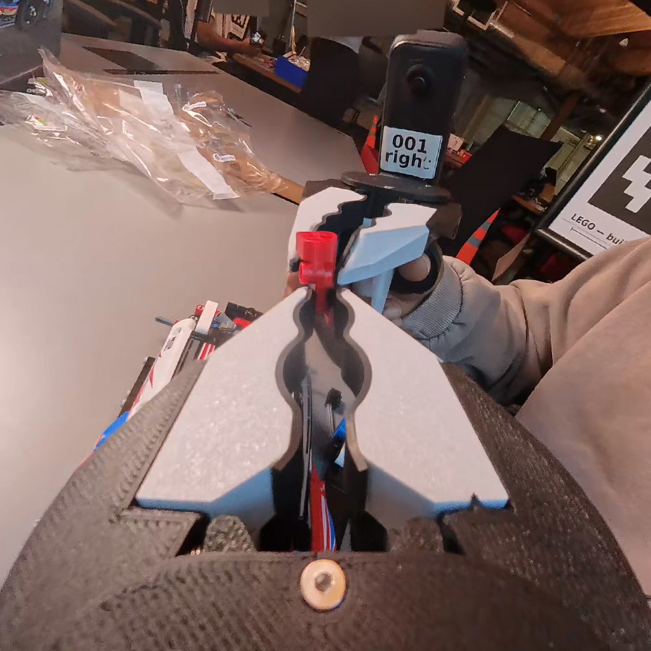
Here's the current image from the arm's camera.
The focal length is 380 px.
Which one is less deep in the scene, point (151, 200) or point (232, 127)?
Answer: point (151, 200)
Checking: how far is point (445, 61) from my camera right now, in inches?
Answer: 8.4
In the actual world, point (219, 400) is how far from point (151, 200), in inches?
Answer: 18.1
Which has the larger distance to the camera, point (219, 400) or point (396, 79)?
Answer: point (396, 79)
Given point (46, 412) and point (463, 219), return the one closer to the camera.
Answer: point (46, 412)
